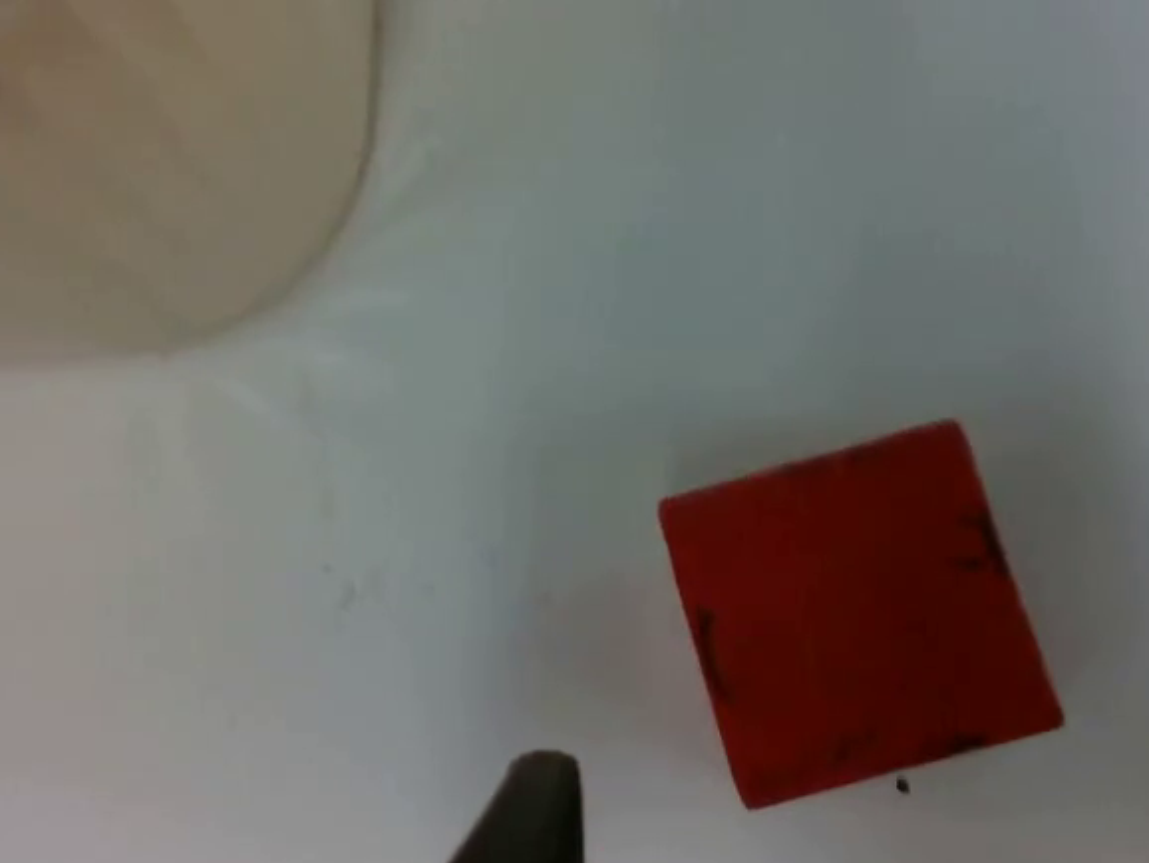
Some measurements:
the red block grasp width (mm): 49
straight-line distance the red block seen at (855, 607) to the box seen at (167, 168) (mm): 127
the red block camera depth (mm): 183
